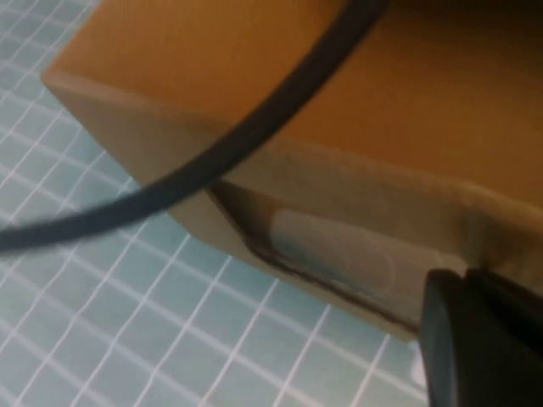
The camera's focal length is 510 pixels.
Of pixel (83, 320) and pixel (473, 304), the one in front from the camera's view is pixel (473, 304).
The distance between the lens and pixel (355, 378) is 33.8cm.
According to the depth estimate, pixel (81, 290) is 42.7cm from the camera.
